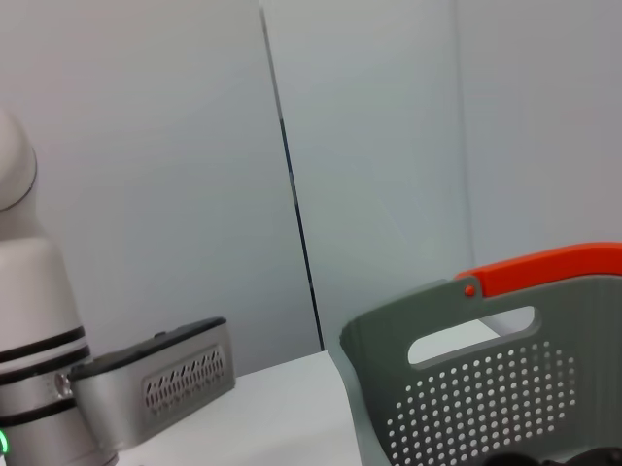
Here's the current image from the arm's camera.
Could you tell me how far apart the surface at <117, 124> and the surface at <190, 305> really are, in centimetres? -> About 24.3 centimetres
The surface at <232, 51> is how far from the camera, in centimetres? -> About 66.7 centimetres
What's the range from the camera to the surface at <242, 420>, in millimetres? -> About 640 millimetres
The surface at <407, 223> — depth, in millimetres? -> About 792 millimetres
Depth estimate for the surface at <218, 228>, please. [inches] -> About 29.0 inches
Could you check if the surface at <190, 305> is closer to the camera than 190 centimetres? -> Yes
